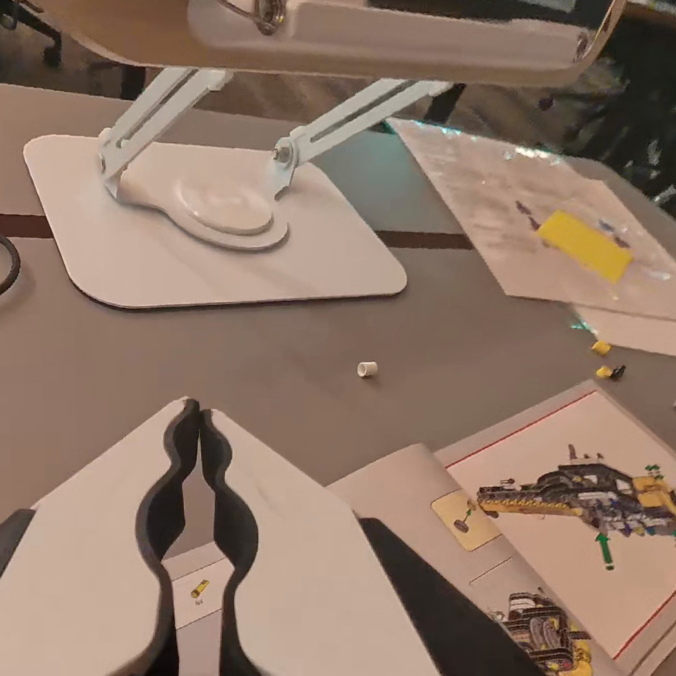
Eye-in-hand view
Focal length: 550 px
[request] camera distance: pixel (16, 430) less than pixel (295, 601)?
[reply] No.
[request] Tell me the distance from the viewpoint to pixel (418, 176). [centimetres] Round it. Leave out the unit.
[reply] 56
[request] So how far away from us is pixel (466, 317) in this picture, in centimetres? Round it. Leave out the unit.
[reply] 41
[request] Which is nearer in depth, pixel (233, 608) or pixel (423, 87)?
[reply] pixel (233, 608)
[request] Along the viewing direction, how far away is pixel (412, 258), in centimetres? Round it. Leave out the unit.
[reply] 44
